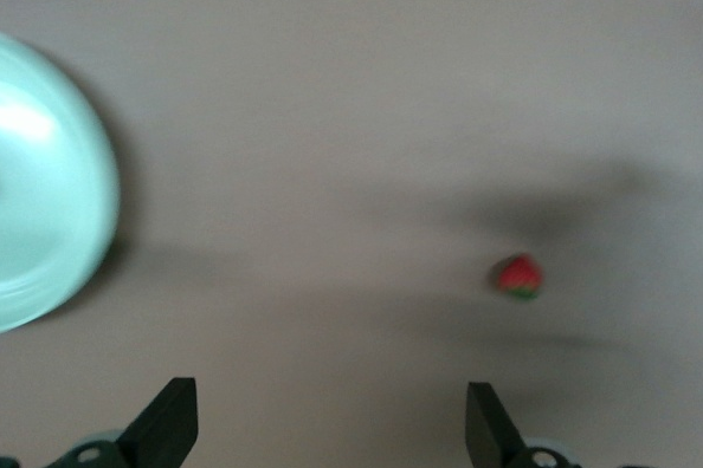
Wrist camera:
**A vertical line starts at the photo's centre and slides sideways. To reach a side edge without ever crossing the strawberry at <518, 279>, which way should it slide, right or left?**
left

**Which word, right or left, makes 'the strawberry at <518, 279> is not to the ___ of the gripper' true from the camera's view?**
left

